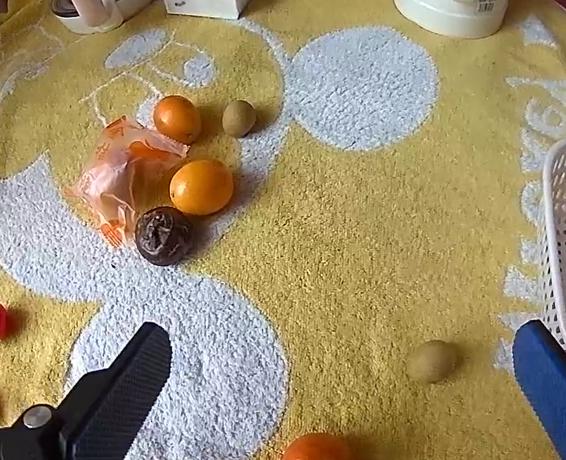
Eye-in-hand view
- proximity winner the spot at x=111, y=398 vs the spot at x=540, y=28: The spot at x=111, y=398
- the spot at x=81, y=265 camera distance: 30 cm
- distance between the spot at x=376, y=113 and the spot at x=207, y=380: 24 cm
- the spot at x=111, y=398 ↔ the spot at x=540, y=28 distance: 51 cm
- the spot at x=370, y=95 distance from viewpoint: 34 cm
- lens-to-spot at x=207, y=380 distance: 25 cm
- the spot at x=431, y=354 camera distance: 22 cm
- range to the spot at x=376, y=113: 33 cm
